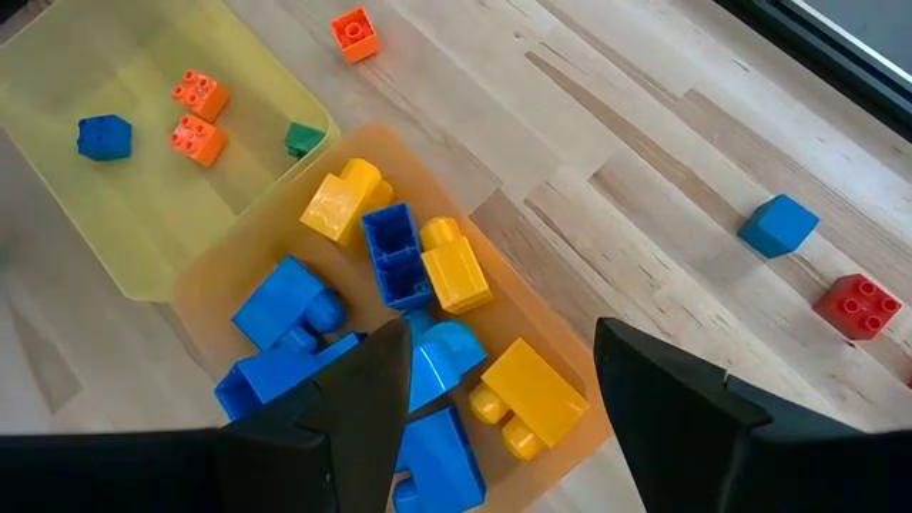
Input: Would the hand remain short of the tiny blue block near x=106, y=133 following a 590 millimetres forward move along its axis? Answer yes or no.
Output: no
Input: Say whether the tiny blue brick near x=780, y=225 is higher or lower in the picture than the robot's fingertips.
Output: The tiny blue brick near x=780, y=225 is higher in the picture.
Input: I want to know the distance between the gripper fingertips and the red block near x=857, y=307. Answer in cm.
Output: I'd put it at 31.5 centimetres.
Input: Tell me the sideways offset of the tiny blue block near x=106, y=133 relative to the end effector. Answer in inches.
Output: It's 12.5 inches left.
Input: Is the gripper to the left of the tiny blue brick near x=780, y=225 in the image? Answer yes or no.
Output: yes
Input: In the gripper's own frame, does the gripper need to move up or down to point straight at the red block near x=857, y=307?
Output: Move the gripper down.
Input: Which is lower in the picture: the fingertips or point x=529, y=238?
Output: In the picture, the fingertips appear lower than point x=529, y=238.
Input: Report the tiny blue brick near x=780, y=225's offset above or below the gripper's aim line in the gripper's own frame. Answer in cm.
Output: Move the gripper 3.2 centimetres down.
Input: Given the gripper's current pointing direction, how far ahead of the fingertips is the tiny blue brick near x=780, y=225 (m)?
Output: Close to 0.200 metres.
